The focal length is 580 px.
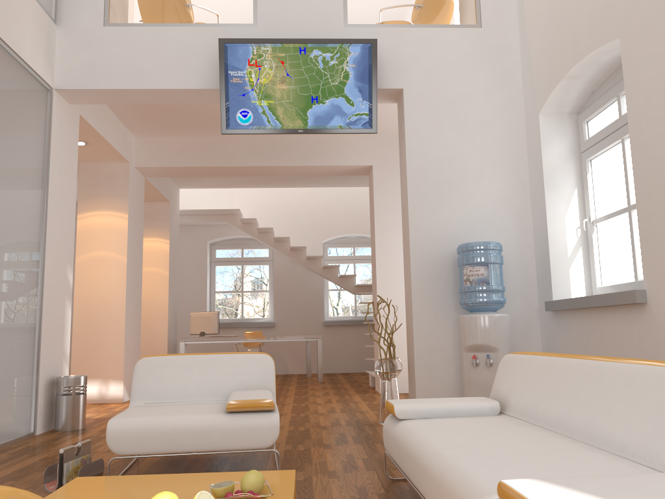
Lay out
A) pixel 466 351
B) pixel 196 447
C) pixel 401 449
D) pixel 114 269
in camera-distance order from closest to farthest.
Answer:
1. pixel 401 449
2. pixel 196 447
3. pixel 466 351
4. pixel 114 269

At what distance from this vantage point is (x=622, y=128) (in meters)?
4.29

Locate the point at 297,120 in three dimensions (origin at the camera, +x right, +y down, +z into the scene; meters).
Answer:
(-0.31, -1.15, 5.12)

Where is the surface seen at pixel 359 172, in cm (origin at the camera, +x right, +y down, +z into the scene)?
(38, -108, 807)

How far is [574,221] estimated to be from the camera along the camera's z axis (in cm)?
488

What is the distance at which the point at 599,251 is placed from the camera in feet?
15.5

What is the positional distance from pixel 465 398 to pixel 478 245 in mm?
1946

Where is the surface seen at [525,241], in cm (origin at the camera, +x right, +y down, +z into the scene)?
(172, -7, 515)

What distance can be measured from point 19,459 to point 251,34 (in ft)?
12.9

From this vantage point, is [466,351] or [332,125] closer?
[466,351]

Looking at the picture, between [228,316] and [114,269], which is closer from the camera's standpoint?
[114,269]

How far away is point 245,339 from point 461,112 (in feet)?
17.4

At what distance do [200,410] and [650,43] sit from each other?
337 centimetres

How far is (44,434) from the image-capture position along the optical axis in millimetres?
4765

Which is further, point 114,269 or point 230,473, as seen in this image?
point 114,269

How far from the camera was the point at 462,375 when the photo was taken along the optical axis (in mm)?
4700

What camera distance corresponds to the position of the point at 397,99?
5.54m

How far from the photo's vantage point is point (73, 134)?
18.3 ft

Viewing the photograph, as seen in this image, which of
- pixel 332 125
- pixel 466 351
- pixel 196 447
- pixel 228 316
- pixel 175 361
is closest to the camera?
pixel 196 447

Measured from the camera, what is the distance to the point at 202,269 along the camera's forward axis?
1135 cm

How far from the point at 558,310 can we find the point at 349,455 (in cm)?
206

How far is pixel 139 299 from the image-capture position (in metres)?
7.71

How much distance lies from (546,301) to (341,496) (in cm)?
272
